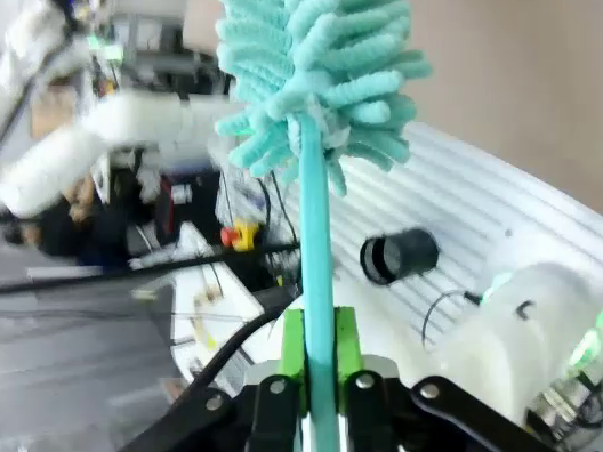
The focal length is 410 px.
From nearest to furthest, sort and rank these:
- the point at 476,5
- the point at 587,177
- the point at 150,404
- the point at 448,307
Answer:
the point at 587,177, the point at 476,5, the point at 448,307, the point at 150,404

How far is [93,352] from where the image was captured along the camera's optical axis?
9.160 feet

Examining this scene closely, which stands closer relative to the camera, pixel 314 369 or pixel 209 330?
pixel 314 369

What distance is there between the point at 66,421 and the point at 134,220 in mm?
1471

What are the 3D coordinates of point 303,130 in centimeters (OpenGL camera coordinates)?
(0.1, 3.3, -13.9)

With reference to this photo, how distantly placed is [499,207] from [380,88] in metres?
0.470

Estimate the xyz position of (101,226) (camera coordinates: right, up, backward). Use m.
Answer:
(-1.342, -0.006, -2.531)

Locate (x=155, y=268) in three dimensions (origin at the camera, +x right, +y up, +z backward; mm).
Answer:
(-212, -63, -571)

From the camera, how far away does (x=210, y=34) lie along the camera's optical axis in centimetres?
85.3

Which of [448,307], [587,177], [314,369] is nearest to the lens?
[314,369]

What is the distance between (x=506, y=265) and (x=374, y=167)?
0.300m

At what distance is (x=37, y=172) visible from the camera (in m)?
0.687

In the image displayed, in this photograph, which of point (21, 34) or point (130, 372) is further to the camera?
point (130, 372)

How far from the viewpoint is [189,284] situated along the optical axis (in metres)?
1.153

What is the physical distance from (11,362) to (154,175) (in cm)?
179.8

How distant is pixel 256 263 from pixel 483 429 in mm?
967

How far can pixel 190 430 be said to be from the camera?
9.0 cm

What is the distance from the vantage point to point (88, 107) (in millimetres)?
2551

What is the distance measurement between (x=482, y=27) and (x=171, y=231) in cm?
212.5

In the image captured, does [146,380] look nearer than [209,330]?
No

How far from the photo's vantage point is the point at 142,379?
8.987 ft

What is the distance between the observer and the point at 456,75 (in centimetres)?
41.4

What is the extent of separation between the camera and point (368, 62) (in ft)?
0.468
